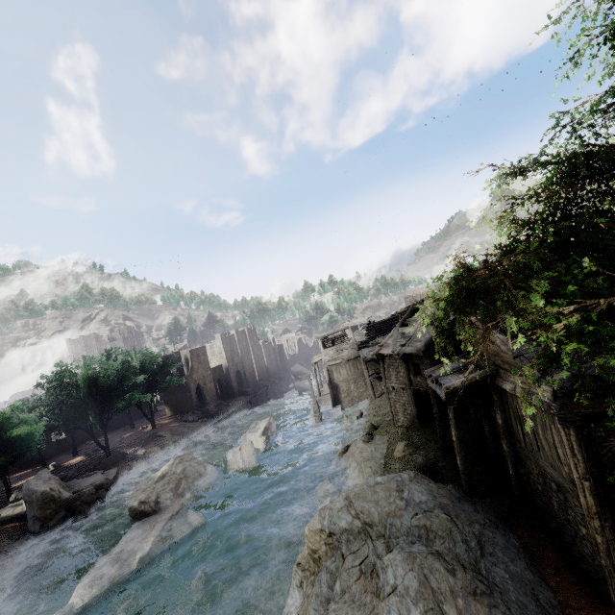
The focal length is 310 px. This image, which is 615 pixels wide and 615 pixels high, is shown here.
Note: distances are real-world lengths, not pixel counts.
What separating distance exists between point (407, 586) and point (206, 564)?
1339 centimetres

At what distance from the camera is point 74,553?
20922 millimetres

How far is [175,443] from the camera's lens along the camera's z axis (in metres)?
39.0

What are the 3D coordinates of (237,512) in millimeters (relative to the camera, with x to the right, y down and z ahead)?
(-5059, 14897, 22328)

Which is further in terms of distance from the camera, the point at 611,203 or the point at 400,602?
the point at 400,602

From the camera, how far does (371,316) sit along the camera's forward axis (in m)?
79.3

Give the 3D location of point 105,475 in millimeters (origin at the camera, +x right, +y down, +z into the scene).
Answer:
(-20104, 16666, 30562)

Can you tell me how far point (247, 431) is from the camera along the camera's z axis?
36.9 m

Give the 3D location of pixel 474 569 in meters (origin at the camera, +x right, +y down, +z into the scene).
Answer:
(5.07, 7.96, 9.35)

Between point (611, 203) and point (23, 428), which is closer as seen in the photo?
point (611, 203)

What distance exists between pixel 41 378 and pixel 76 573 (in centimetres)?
2128

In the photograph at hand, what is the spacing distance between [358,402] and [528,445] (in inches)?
1158

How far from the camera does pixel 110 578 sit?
16.7 metres

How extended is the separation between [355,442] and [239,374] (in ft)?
140

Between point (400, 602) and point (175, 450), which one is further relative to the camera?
point (175, 450)

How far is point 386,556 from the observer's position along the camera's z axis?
995 centimetres

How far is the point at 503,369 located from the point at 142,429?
160 feet

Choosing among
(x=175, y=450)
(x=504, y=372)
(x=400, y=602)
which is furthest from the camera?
(x=175, y=450)

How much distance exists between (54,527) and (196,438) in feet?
58.8

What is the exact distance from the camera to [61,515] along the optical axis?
23703 millimetres

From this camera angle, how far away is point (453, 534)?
10602mm

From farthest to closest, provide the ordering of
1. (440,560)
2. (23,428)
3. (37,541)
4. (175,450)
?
(175,450) → (23,428) → (37,541) → (440,560)

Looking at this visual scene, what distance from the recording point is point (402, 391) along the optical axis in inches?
966
